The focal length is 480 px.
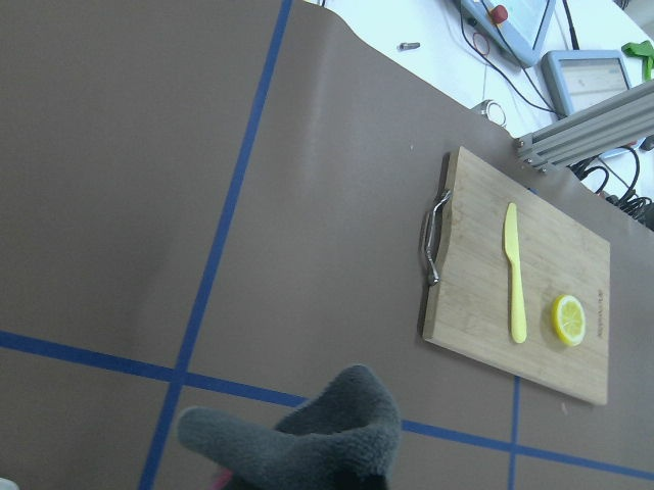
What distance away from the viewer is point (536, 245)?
2.017 ft

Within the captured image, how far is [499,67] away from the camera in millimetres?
857

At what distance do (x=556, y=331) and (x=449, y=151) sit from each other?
10.17 inches

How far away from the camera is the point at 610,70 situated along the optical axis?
104.2 cm

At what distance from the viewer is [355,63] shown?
0.53m

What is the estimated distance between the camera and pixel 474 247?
551mm

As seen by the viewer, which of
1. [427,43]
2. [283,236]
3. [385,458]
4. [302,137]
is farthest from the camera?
[427,43]

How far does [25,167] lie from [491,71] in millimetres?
757

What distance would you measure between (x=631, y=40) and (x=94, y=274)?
1.38 meters

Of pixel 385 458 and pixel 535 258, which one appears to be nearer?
pixel 385 458

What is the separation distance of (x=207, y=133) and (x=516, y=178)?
42.4 centimetres

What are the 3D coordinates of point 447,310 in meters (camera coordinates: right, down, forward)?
(0.128, 0.067, 0.509)

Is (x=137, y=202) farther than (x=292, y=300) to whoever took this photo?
No

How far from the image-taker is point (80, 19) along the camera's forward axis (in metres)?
0.38

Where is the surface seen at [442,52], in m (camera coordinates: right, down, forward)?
(0.190, -0.321, 0.781)

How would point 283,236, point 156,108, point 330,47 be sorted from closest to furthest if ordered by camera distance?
point 156,108 → point 283,236 → point 330,47

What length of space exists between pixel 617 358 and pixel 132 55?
28.91 inches

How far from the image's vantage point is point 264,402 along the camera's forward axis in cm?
39.9

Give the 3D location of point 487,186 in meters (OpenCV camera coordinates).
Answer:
(0.197, -0.076, 0.585)

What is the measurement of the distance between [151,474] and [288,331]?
15.2 cm

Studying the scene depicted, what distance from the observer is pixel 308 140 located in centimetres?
47.6

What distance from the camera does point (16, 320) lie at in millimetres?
319

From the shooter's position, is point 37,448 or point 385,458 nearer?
point 385,458
